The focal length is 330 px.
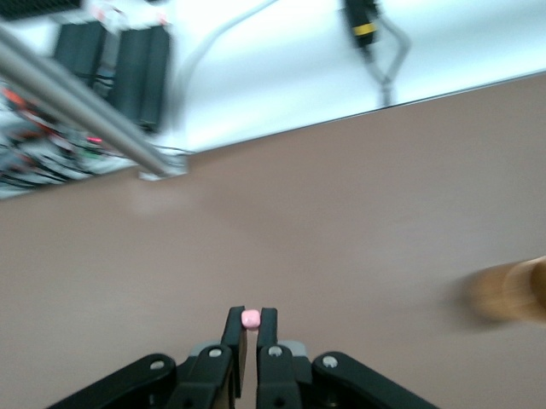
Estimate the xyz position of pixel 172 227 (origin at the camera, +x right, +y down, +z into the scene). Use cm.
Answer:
(-19.8, 4.1, 63.7)

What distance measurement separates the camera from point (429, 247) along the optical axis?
21.22 inches

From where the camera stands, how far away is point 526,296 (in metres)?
0.424

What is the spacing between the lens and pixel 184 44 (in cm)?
74.6

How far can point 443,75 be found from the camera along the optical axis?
1.996 feet

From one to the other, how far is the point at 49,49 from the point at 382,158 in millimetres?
853

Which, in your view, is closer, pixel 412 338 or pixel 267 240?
pixel 412 338

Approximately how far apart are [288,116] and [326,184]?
0.162 m

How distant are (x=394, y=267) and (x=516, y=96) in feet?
1.208

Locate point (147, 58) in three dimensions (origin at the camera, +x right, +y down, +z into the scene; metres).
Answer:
(-0.275, -0.317, 0.704)

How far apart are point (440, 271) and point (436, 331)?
9.2 cm

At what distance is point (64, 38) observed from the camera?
747 mm

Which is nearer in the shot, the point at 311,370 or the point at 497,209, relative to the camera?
the point at 311,370

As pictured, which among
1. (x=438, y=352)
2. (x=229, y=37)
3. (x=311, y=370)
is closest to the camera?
(x=311, y=370)

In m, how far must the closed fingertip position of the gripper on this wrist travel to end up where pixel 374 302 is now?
0.422

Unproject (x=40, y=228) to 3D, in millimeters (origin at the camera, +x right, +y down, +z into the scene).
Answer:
(-500, 49, 696)

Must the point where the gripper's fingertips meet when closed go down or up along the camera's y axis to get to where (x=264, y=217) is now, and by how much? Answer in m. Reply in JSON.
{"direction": "up", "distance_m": 0.038}

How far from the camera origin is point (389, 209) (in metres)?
0.567

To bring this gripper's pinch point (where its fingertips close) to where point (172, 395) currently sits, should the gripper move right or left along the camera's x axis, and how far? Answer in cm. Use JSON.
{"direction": "left", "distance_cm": 1.7}

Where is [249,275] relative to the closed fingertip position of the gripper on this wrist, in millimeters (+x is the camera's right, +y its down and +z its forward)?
(-35, 64, 422)

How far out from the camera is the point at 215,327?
575 millimetres

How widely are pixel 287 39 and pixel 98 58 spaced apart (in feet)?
1.382

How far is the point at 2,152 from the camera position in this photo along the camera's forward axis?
0.730 metres

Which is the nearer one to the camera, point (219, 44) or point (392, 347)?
point (392, 347)

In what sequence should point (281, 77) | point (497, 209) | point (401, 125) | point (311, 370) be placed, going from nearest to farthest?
point (311, 370) → point (497, 209) → point (401, 125) → point (281, 77)

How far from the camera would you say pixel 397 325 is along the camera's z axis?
0.520m

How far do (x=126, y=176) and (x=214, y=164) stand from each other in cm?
19.4
